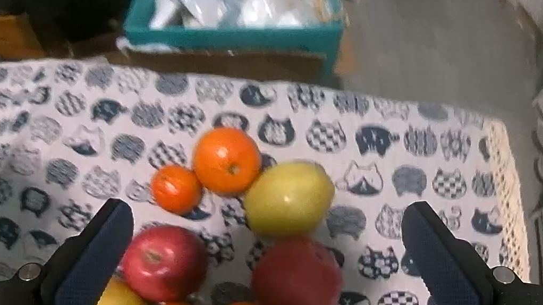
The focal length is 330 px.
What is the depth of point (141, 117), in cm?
35.8
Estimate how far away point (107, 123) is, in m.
0.35
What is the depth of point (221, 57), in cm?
51.8
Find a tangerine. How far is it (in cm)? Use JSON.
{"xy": [226, 158], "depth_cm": 28.2}
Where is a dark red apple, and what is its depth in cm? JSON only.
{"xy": [297, 280], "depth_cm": 21.3}
